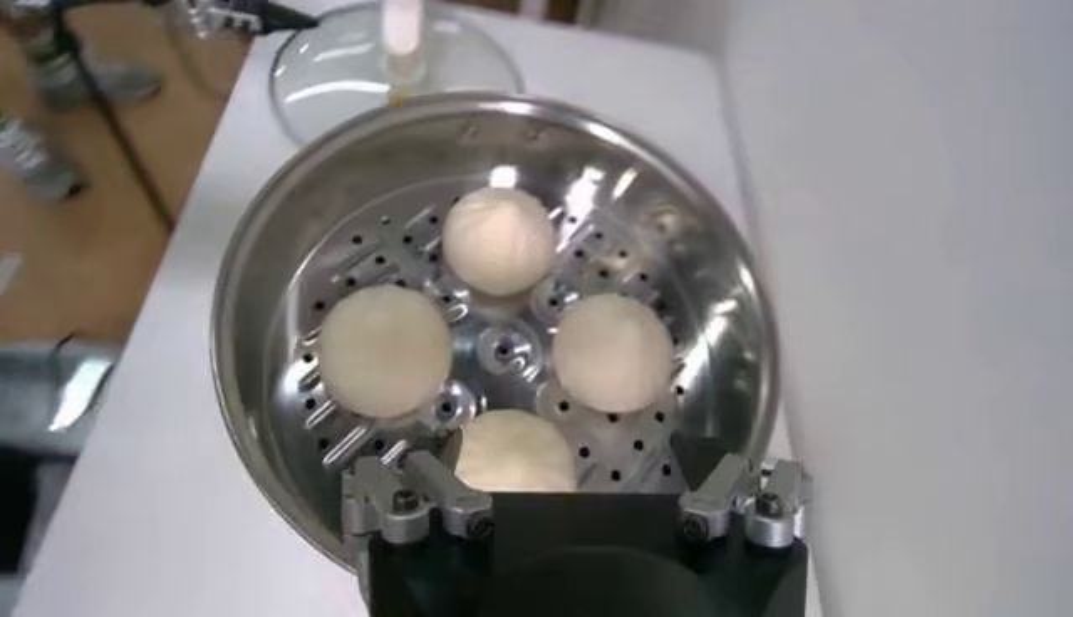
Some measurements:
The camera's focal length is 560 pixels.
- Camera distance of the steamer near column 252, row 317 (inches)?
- I'd say 11.5 inches.
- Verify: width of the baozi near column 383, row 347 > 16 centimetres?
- No.
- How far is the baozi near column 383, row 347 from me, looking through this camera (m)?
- The camera is 0.294 metres from the baozi near column 383, row 347.
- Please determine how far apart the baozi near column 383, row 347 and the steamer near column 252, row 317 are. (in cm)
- approx 7.0 centimetres
